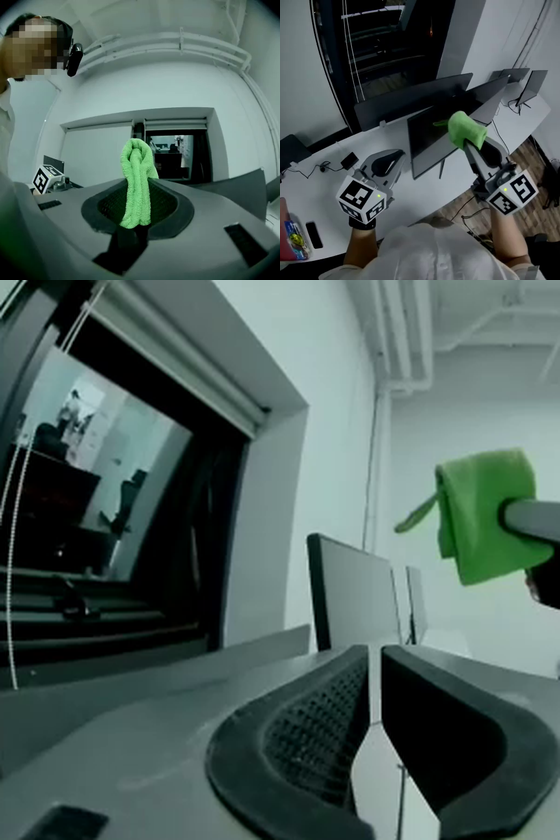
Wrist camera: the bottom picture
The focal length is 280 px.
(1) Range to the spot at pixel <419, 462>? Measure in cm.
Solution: 202.9 cm.
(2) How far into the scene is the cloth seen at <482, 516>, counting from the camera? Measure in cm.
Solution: 16.9 cm.
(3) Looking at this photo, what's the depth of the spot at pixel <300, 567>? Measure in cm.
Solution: 102.3 cm.
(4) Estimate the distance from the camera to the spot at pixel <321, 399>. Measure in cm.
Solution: 105.0 cm.
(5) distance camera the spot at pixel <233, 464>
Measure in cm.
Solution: 106.4 cm.
